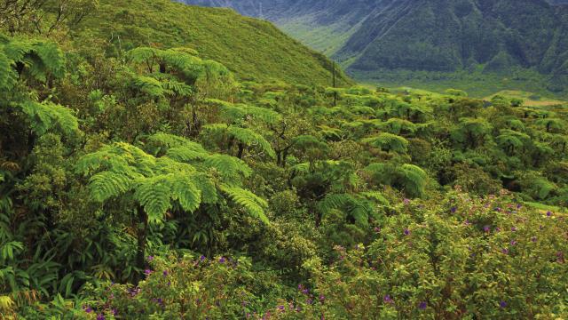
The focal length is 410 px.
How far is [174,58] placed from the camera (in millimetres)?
12938

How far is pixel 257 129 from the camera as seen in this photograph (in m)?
11.6

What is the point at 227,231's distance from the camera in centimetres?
844

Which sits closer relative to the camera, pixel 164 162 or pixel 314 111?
pixel 164 162

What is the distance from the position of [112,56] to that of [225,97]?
385 cm

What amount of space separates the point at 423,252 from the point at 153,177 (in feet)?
13.6

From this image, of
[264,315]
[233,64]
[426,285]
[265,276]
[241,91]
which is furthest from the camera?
[233,64]

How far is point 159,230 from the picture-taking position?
7.69 meters

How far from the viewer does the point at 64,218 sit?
6340 millimetres

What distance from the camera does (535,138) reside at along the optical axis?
2516cm

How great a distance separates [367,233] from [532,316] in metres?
5.17

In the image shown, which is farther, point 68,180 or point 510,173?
point 510,173

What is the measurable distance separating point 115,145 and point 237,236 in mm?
3049

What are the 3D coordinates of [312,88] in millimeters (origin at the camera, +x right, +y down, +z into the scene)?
(2001, -4956, 28531)

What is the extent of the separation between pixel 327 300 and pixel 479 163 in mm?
18143

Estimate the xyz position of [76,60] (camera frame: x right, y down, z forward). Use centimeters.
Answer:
(-513, -247, 1017)

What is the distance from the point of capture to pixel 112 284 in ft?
18.5

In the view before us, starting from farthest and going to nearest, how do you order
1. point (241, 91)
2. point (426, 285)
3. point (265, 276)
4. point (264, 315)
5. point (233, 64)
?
point (233, 64)
point (241, 91)
point (265, 276)
point (264, 315)
point (426, 285)

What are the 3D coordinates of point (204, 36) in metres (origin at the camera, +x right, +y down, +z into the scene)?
(-9.22, -14.26, 47.72)

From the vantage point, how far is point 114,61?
1120 cm

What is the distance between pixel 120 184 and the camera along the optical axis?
19.7 feet

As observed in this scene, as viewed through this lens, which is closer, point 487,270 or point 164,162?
point 487,270

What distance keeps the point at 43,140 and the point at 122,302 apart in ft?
10.6
